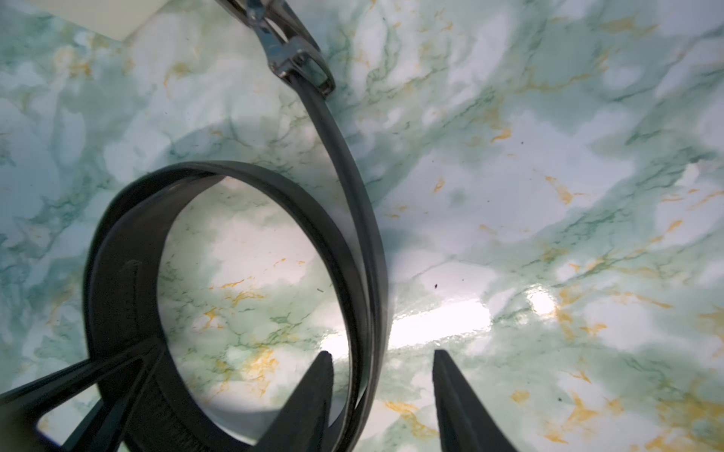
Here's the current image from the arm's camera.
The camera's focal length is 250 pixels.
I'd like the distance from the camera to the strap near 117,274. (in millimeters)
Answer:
163 mm
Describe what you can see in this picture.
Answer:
A coiled black belt with a metal buckle lies on a shiny, marble-patterned surface in white, green and gold, with dark gripper fingers at the bottom edge.
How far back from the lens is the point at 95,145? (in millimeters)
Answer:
179 mm
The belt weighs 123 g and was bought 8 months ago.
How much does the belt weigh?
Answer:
The belt weighs 123 g.
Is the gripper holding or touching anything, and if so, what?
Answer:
It is hard to tell for sure, but the gripper's fingers are right by the looped black belt and may be touching it.
